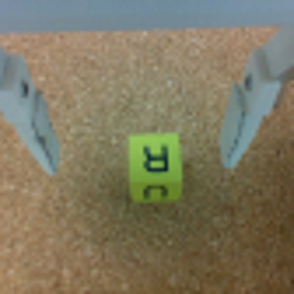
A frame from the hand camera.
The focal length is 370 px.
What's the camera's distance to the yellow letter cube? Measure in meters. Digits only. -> 0.235
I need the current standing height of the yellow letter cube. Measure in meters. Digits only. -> 0.043
